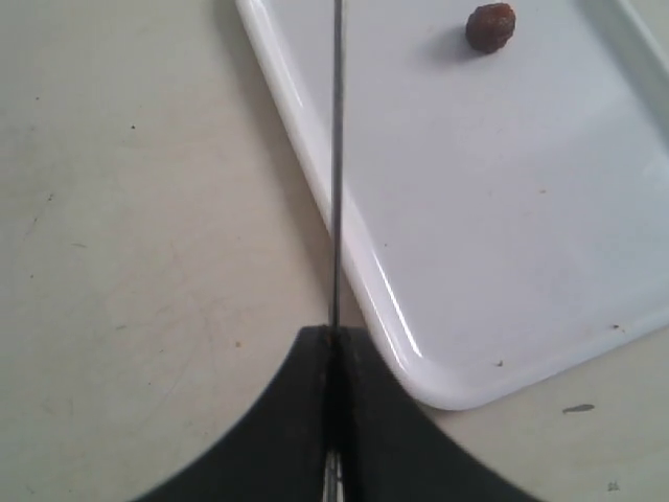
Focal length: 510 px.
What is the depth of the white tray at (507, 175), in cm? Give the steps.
Real size ≈ 17.8 cm
Edges: (506, 47), (506, 393)
Size in the image = 393 - 47 = 346 px
Depth = focal length · real size / size in the image = 510 · 17.8 / 346 = 26.2 cm
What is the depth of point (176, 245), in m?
0.25
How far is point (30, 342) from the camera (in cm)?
23.3
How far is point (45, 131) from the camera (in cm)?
26.5
